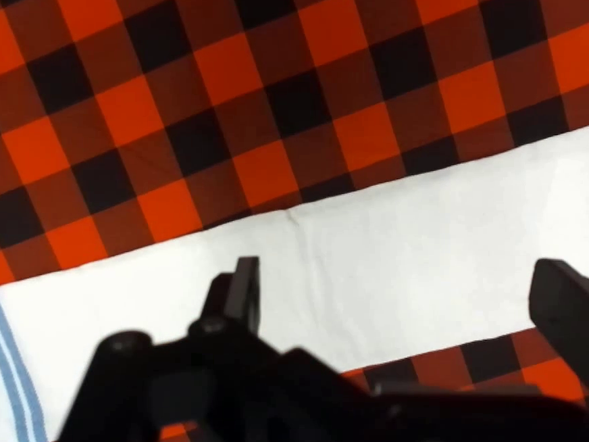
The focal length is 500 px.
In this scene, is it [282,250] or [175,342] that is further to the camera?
[282,250]

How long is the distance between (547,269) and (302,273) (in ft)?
0.826

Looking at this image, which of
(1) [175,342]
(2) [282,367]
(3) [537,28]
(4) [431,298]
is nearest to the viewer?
(2) [282,367]

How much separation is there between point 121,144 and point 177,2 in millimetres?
111

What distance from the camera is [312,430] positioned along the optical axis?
0.270ft

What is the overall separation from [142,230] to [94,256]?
0.046 meters

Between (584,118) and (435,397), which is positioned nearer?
(435,397)

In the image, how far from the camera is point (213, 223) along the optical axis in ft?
1.268

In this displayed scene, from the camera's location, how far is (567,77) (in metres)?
0.349

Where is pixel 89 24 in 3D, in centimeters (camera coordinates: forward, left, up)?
(35.6, 14.6, 14.0)

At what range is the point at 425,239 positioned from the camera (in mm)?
380

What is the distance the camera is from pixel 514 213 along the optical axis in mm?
371

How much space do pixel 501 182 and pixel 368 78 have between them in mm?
125

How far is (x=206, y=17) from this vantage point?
35.1 cm

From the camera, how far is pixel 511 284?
1.258 ft

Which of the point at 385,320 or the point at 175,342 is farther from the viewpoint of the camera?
the point at 385,320

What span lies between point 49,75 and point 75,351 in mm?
222

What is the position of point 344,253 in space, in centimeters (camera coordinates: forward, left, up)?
(38.6, -3.9, -2.5)

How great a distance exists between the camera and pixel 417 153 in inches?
14.40

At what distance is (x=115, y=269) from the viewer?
399 millimetres

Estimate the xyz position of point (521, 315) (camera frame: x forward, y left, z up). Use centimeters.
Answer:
(38.9, -17.9, -7.4)

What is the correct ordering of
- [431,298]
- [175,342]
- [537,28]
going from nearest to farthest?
[175,342] < [537,28] < [431,298]

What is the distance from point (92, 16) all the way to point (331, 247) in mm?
241
